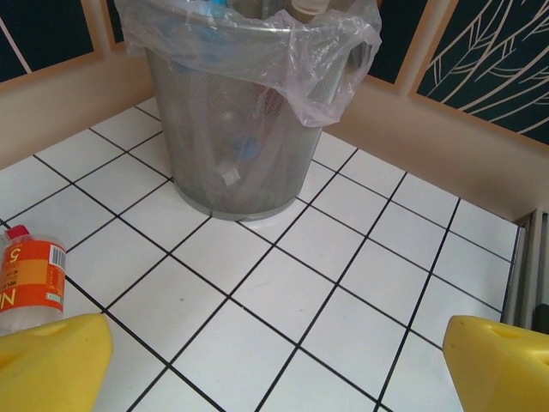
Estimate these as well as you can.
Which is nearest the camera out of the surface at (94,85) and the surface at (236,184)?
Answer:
the surface at (236,184)
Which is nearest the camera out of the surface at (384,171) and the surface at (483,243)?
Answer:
the surface at (483,243)
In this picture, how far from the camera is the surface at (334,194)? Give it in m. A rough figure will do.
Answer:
roughly 0.56 meters
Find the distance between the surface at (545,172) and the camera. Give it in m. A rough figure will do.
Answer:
roughly 0.56 meters
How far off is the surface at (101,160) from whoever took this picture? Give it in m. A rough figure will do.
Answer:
roughly 0.55 meters
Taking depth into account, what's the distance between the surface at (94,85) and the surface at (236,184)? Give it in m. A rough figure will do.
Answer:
roughly 0.35 meters
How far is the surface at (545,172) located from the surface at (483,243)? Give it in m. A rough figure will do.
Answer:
roughly 0.17 meters
